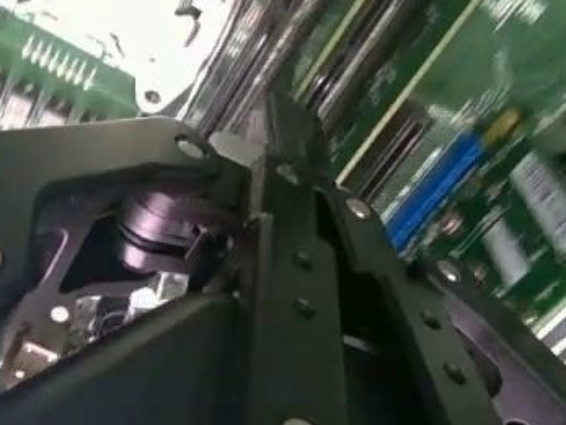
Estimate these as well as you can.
Operator: Guess how far the surface at [124, 233] is from the lens. Answer in centimetres. Round it.
Robot: 11
Operator: Guess how far the surface at [336, 212] is from the lens. Answer in centimetres. Round it.
Robot: 13
Operator: Guess how far the surface at [454, 230] is from the lens. Answer in centimetres. Round it.
Robot: 18
